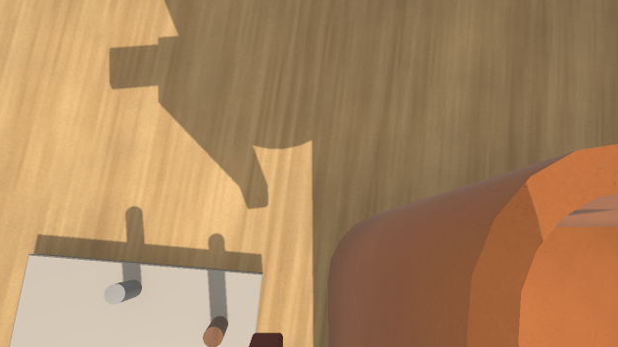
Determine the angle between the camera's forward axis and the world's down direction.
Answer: ~11°.
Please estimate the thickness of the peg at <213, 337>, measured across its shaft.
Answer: ~0.6 cm.
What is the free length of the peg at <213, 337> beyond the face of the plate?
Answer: ~2.7 cm.
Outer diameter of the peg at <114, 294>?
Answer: ~0.6 cm.
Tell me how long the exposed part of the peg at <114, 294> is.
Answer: ~2.3 cm.
